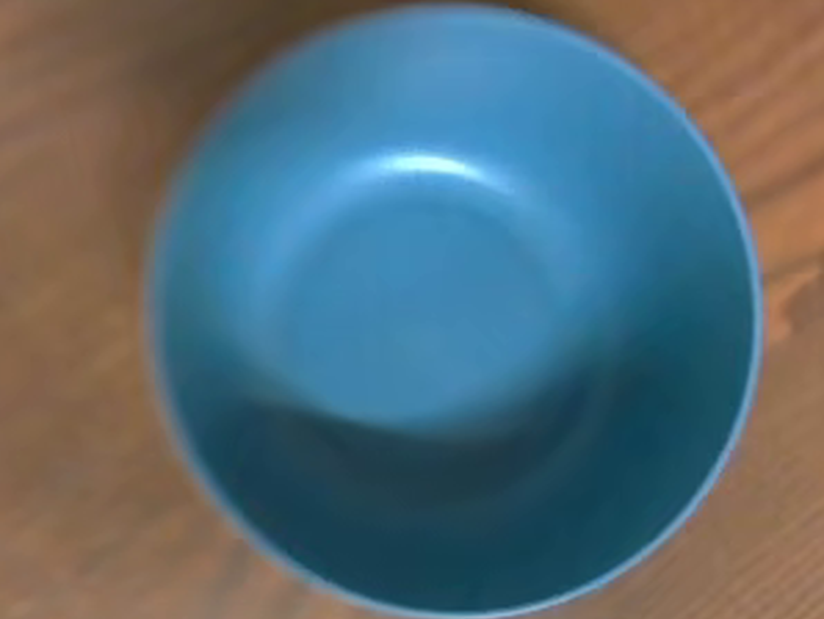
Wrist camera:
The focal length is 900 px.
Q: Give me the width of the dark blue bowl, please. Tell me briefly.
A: 16.9 centimetres
